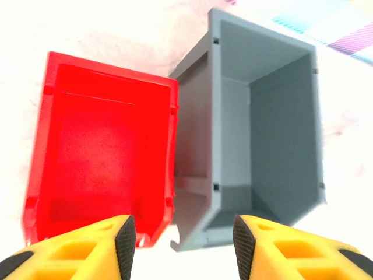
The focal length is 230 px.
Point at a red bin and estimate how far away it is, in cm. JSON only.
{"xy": [99, 151], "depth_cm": 27.0}
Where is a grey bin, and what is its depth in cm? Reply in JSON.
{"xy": [262, 129], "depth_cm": 34.3}
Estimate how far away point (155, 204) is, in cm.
24.2
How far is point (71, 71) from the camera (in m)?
0.20
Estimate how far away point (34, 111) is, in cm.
24.9
